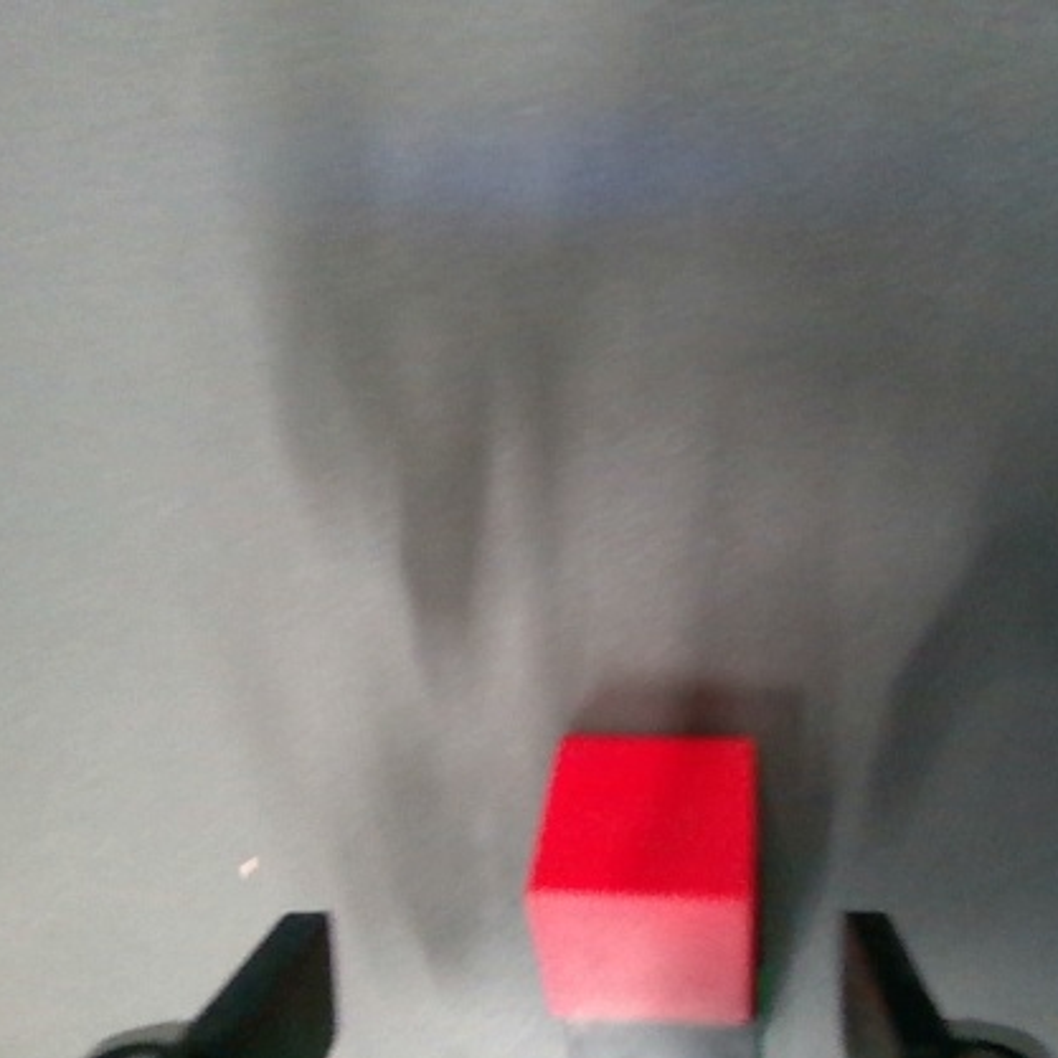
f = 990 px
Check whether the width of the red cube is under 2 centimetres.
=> nope
